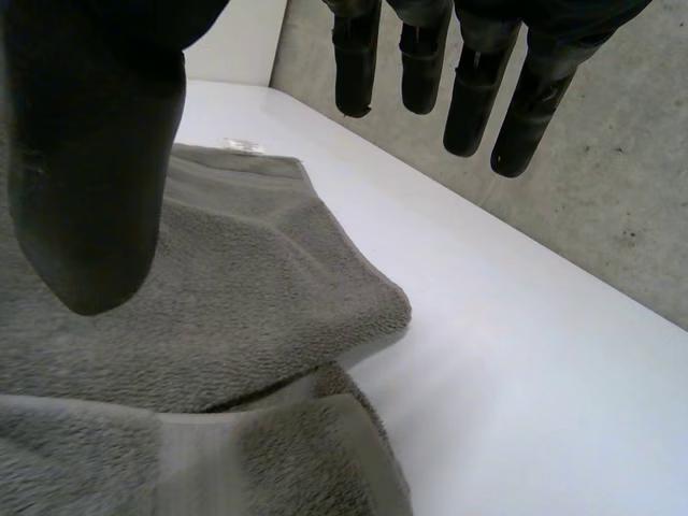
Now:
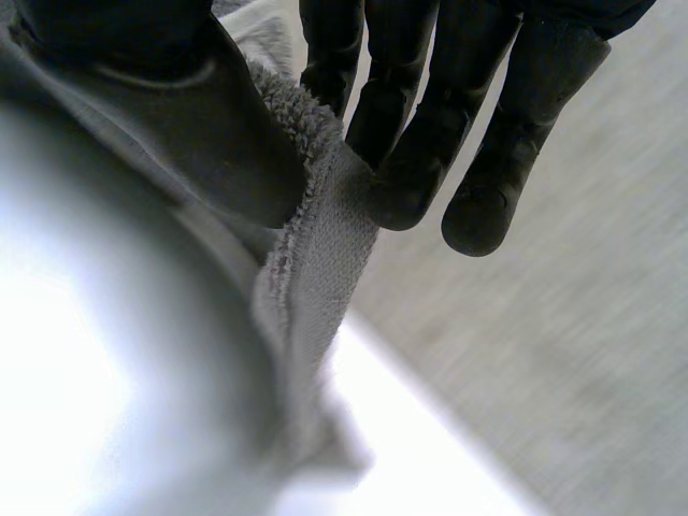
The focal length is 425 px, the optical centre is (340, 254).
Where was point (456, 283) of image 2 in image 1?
[637, 200]
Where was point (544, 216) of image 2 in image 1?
out of view
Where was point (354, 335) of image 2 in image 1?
[543, 272]
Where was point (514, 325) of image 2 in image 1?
out of view
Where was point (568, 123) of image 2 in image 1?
out of view
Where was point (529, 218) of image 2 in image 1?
out of view
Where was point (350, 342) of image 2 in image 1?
[544, 279]
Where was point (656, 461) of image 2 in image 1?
out of view
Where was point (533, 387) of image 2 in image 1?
out of view
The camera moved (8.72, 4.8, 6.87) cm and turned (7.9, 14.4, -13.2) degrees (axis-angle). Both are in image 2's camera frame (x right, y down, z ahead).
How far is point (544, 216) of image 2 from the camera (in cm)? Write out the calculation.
Same point in image 1: out of view, so can't triangulate
Estimated depth ~ 53.5 cm
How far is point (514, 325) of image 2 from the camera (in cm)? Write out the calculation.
Same point in image 1: out of view, so can't triangulate
Estimated depth ~ 54.7 cm
